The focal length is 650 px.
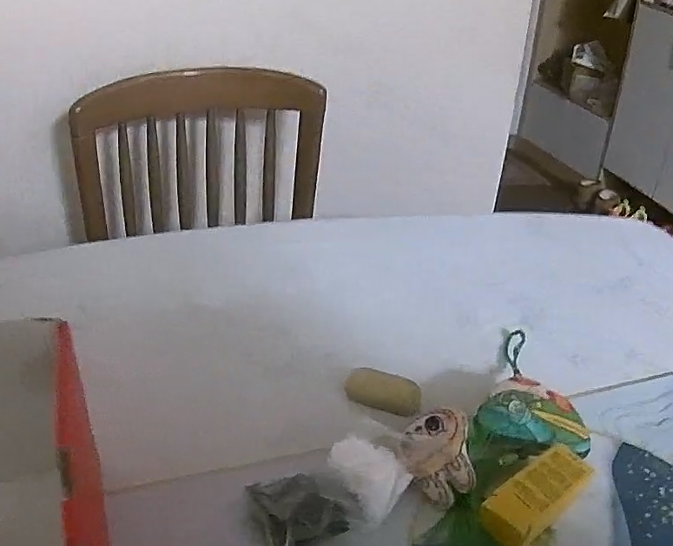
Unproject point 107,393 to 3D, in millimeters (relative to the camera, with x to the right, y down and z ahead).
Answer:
(-157, 79, 420)

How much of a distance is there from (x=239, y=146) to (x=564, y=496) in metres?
0.966

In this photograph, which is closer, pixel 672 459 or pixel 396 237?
pixel 672 459

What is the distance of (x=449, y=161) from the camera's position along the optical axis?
1487 millimetres

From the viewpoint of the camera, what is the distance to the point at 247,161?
1215 mm

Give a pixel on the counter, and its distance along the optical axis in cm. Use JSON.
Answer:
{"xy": [239, 297], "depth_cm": 53.1}

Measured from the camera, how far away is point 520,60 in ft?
4.648

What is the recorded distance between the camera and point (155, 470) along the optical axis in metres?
0.365

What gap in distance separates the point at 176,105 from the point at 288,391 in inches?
31.07

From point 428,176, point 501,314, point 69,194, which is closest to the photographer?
point 501,314

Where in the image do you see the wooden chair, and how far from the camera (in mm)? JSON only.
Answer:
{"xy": [200, 154], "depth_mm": 1178}

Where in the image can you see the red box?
[82, 436]

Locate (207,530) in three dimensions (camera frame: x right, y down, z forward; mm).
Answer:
(-71, 140, 331)

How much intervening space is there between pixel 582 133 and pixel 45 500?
2894mm

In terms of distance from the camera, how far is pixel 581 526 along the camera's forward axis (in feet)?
1.164

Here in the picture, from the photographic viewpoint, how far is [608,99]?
266.7 centimetres

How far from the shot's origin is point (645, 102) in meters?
2.407

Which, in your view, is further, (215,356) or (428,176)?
(428,176)

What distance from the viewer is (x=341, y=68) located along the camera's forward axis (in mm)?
1281

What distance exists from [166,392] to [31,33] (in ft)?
2.920
